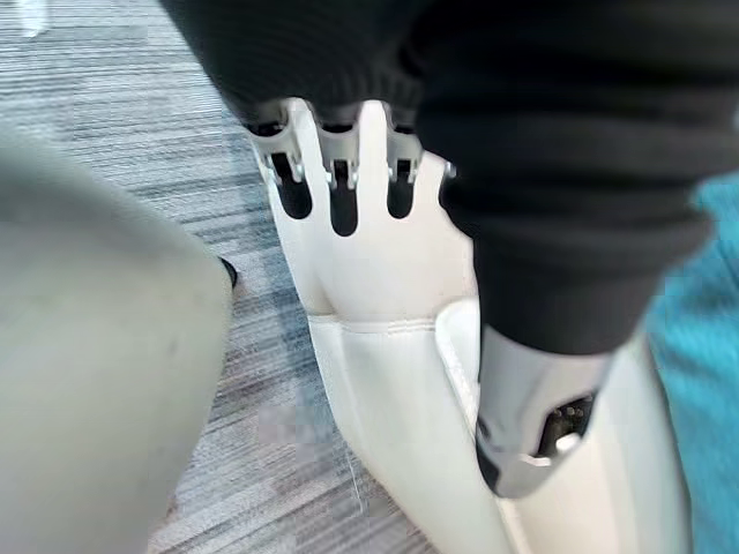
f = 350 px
Prompt: Give the depth of the spot at pixel (487, 418) relative to the camera.
Response: 77mm

Prompt: Which is the more distant of the spot at pixel (363, 247) and the spot at pixel (502, 225)?
Response: the spot at pixel (363, 247)

Prompt: What's the distance from my viewpoint to the spot at pixel (689, 245)?
Response: 51mm

Prompt: Next, the distance between the spot at pixel (487, 418) and the spot at pixel (596, 481).
Response: 181mm

Prompt: Give me the range from the camera to the spot at pixel (412, 99).
Response: 67mm

Prompt: How far is the spot at pixel (560, 372) from where the picture was taken?
Response: 63mm

